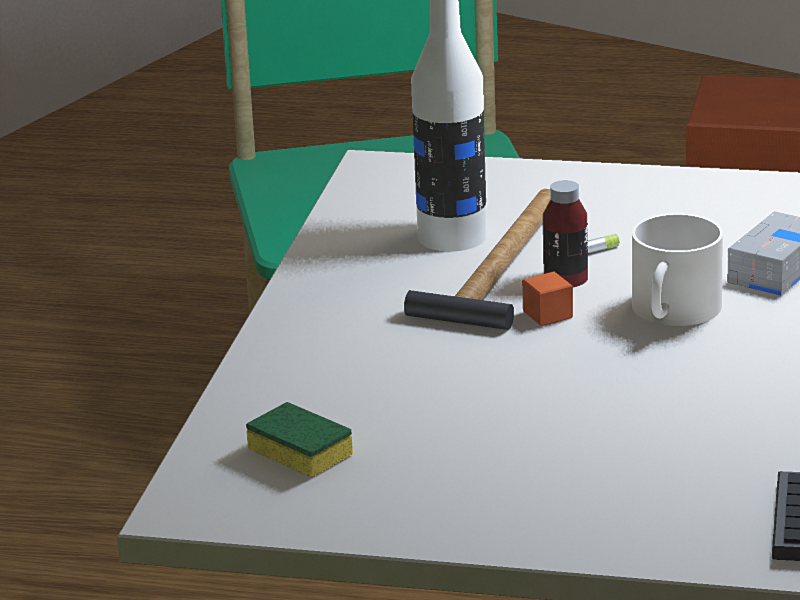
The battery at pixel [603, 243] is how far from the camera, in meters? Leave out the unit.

2.76

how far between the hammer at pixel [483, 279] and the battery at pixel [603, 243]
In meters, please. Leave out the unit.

0.17

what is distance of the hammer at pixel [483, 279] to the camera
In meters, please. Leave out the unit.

2.66

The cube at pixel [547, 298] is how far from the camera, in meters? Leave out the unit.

2.60

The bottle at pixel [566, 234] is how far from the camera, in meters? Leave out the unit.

2.66

